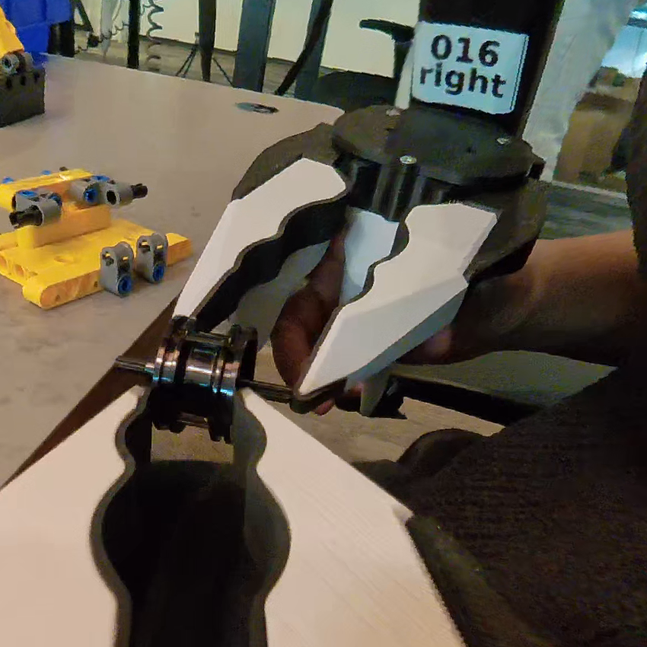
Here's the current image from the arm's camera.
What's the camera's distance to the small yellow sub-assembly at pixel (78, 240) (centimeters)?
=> 20.6 centimetres
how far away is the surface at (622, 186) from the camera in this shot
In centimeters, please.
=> 461.9 centimetres
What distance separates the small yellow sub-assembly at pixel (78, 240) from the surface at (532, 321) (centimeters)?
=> 19.0 centimetres
